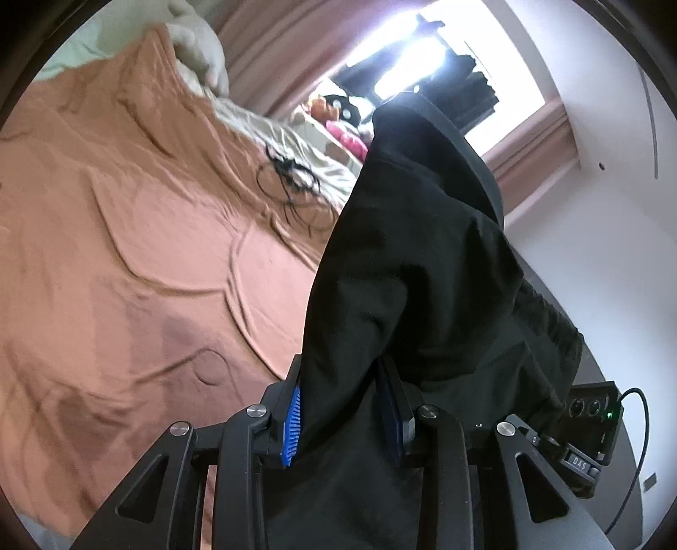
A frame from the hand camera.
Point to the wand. Not in the image.
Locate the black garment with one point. [414, 271]
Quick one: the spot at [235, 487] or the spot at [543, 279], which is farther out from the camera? The spot at [543, 279].
